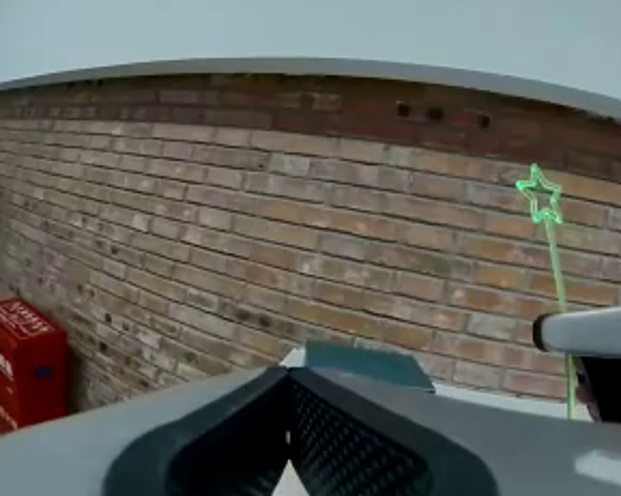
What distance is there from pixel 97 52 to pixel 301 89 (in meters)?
0.687

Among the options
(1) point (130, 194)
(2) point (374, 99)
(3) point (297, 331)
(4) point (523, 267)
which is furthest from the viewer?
(1) point (130, 194)

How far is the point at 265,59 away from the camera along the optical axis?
67.5 centimetres

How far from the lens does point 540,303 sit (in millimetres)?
674

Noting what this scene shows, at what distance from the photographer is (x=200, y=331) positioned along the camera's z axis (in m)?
0.888

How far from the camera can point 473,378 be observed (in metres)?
0.716

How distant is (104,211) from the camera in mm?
971

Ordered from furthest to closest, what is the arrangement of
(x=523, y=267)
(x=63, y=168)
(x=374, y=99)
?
(x=63, y=168)
(x=374, y=99)
(x=523, y=267)

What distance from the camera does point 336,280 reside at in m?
0.787

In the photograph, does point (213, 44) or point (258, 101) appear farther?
point (258, 101)

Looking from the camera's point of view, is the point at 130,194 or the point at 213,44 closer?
the point at 213,44

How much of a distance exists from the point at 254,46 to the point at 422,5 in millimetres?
389

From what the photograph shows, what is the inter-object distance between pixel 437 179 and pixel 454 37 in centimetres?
31.1

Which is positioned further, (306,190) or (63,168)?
(63,168)

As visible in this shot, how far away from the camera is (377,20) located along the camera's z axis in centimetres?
59.4

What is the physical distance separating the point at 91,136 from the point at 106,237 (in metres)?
0.392

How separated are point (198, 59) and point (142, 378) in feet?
3.250

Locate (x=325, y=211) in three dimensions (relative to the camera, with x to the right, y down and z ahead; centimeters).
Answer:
(3.7, -8.9, 78.7)

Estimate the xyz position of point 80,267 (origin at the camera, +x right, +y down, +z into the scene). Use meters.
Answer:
(-0.827, 0.086, 1.011)

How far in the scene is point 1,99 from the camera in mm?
1185

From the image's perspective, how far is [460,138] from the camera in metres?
0.701

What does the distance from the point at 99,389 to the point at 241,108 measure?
111.3 centimetres

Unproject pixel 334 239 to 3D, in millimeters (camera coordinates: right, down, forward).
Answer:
(58, -20, 785)
